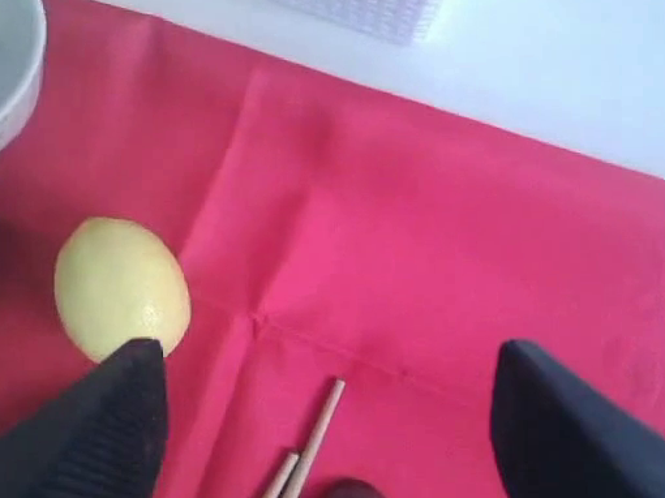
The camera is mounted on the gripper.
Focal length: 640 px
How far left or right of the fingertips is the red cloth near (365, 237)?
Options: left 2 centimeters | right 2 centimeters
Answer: right 2 centimeters
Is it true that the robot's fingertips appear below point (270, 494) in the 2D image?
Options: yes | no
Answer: no
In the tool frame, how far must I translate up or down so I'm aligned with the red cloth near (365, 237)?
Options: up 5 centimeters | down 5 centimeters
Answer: down 5 centimeters
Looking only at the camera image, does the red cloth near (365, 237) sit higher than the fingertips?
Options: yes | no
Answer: yes
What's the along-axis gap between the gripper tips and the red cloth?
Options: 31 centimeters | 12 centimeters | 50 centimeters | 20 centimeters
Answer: 20 centimeters
